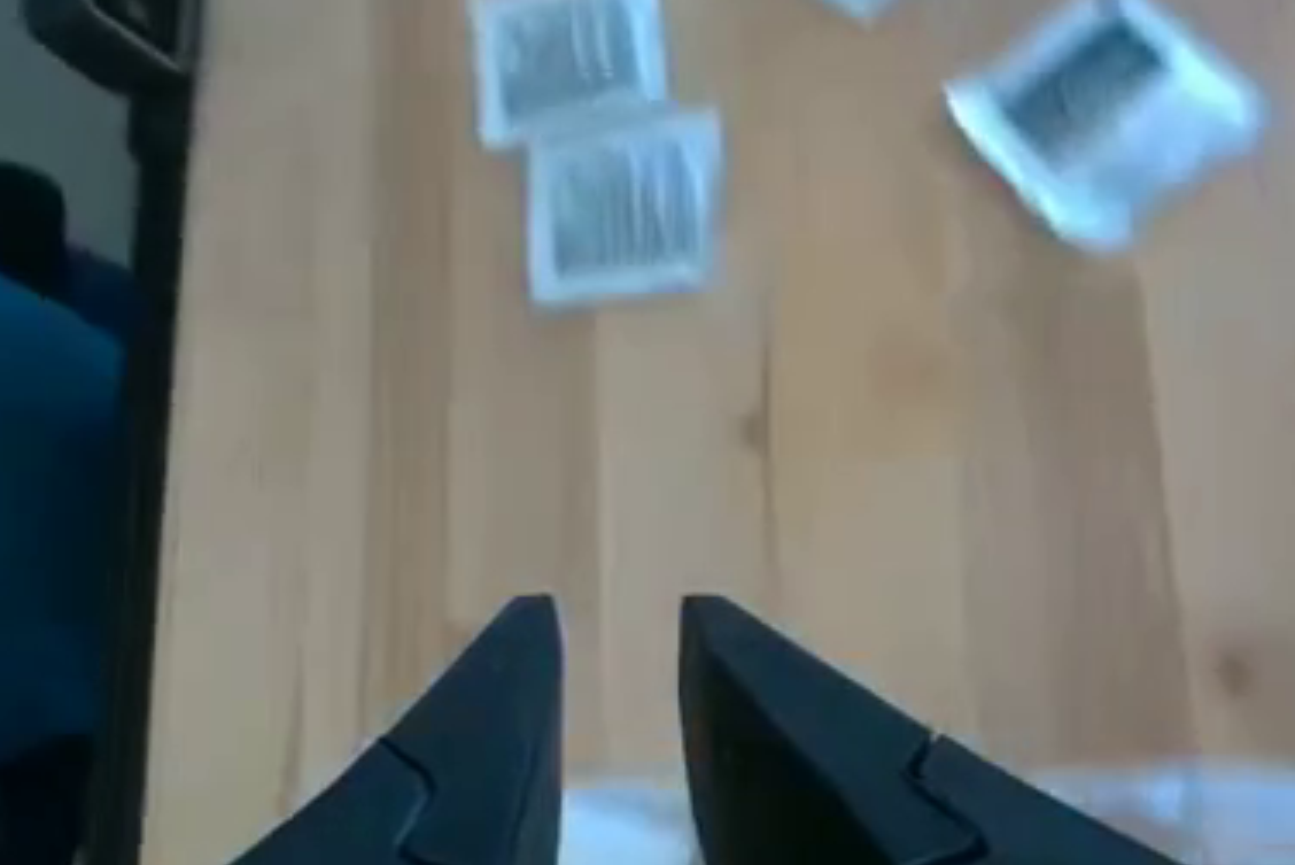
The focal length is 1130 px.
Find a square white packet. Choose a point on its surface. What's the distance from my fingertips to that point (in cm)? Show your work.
Where the fingertips would meet: at (644, 655), depth ~ 10.9 cm
Square white packet: at (1110, 108), depth ~ 27.1 cm
Forward = object depth - fingertip depth = 27.1 - 10.9 = 16.2 cm
Right of the fingertips ~ 12.9 cm
Down from the fingertips ~ -10.5 cm
Distance = sqrt(forward**2 + right**2 + down**2) = sqrt(16.2**2 + 12.9**2 + (-10.5)**2) = 23.2 cm
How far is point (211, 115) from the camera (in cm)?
37.1
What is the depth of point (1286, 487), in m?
0.243
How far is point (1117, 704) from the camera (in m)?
0.247
